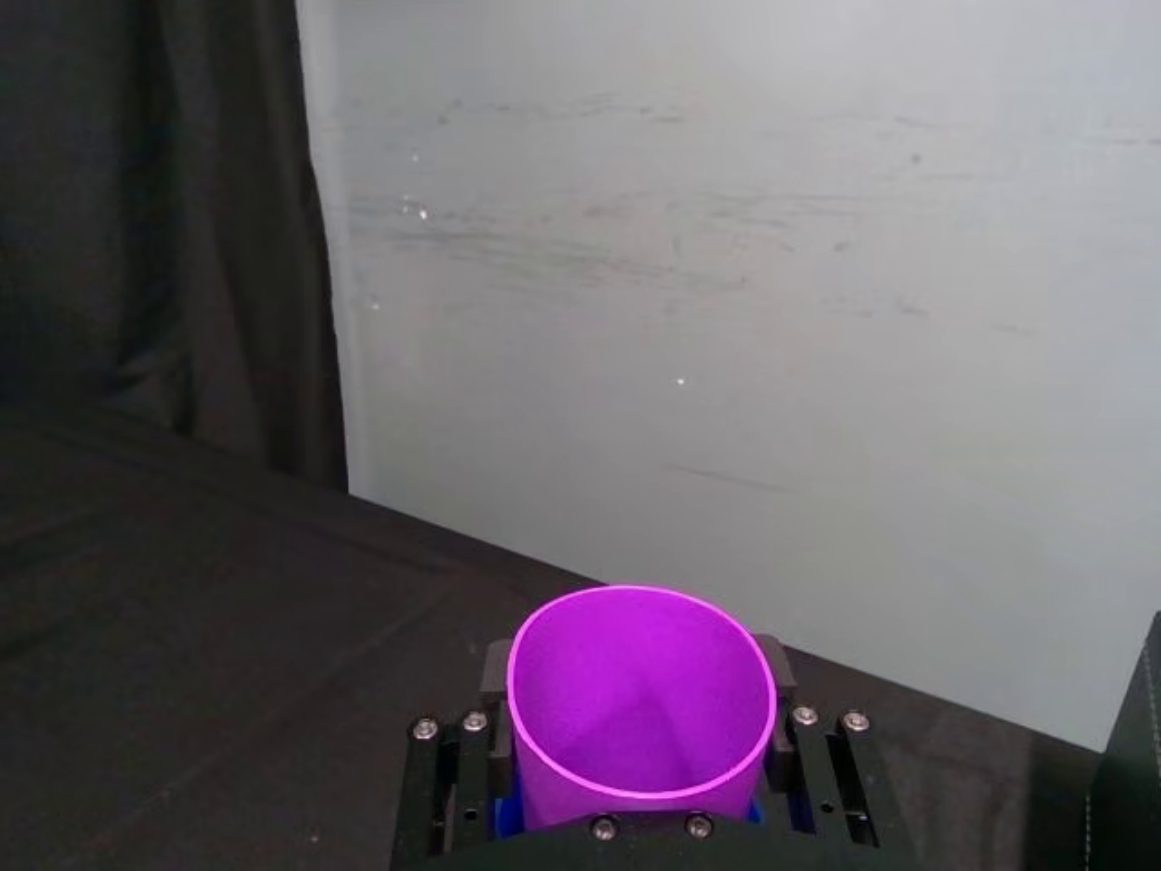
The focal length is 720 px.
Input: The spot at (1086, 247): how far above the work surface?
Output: approx. 19.5 cm
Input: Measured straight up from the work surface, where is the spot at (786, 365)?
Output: approx. 7.7 cm
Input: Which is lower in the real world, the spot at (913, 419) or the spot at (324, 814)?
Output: the spot at (324, 814)
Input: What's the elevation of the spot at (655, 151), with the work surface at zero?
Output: approx. 24.9 cm
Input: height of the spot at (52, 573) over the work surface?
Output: approx. 0.0 cm
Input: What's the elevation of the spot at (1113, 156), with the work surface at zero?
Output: approx. 25.4 cm
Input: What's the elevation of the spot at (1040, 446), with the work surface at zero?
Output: approx. 4.6 cm
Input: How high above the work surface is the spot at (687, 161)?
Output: approx. 24.3 cm
